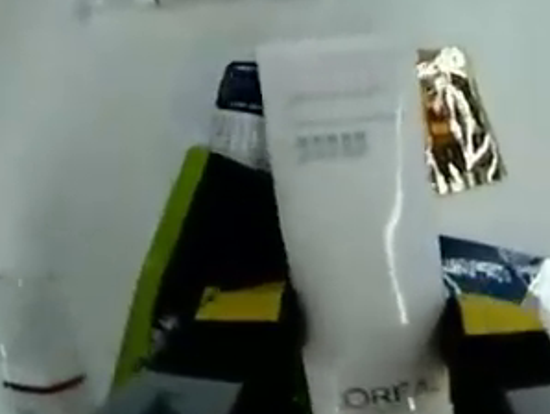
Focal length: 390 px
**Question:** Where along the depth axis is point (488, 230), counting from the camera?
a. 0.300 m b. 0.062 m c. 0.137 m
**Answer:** c

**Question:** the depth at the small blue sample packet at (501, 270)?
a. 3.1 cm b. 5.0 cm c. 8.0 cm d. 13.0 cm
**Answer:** d

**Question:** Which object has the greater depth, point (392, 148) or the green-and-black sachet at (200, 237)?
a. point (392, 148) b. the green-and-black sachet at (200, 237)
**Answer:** b

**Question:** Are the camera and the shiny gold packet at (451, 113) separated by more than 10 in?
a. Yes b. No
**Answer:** b

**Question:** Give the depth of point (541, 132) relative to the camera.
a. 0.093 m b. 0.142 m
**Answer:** b

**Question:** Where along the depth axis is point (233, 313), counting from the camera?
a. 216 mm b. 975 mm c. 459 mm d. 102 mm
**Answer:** d

